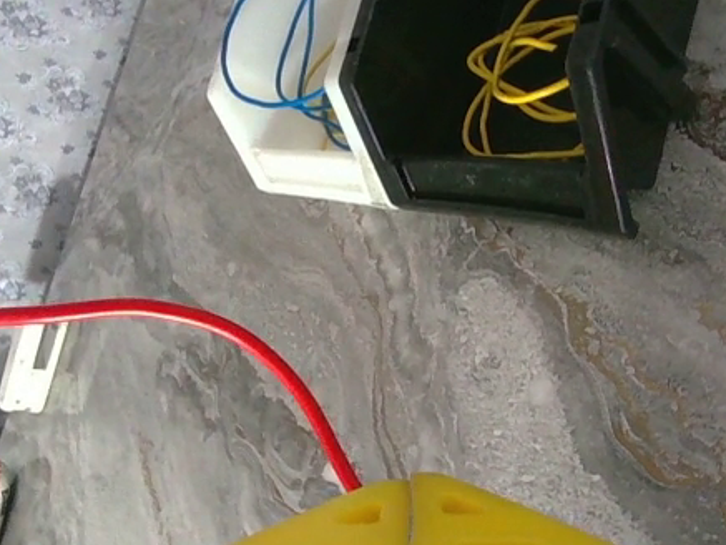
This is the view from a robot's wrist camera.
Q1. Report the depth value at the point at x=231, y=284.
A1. 45.5 cm or so.

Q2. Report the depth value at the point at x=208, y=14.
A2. 59.3 cm or so.

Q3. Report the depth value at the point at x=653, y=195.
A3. 24.3 cm or so.

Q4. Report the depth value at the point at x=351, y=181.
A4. 32.2 cm or so.

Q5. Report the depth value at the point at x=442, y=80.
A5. 30.0 cm or so.

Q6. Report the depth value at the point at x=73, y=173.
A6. 78.4 cm or so.

